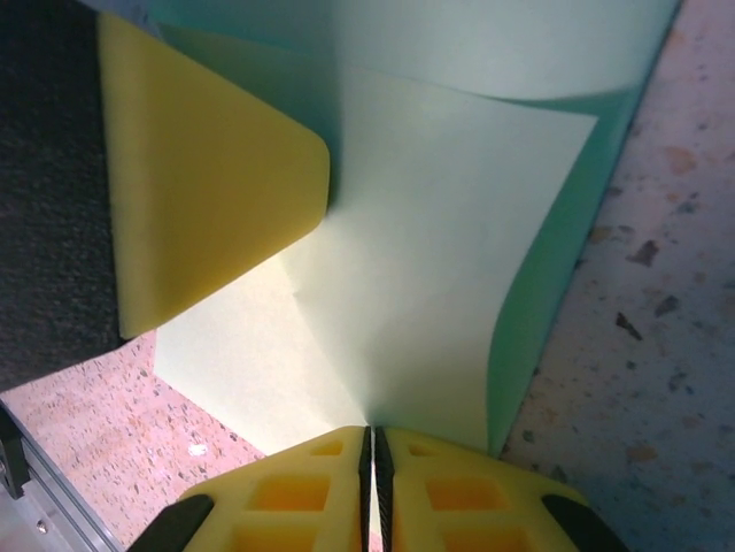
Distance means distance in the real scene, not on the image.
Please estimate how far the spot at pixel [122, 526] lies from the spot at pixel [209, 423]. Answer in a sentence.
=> The distance is about 13.4 cm.
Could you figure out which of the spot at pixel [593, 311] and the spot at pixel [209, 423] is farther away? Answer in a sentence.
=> The farther one is the spot at pixel [209, 423].
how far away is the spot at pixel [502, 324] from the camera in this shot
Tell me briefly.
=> Somewhere near 6.9 cm.
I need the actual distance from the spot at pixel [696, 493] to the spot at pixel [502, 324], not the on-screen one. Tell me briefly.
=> About 3.4 cm apart.
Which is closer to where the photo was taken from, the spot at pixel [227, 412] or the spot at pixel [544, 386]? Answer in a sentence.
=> I'd say the spot at pixel [544, 386].
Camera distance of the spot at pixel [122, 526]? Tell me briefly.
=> Maybe 21.8 cm.
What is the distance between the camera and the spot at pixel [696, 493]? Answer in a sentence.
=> It's roughly 6.1 cm from the lens.
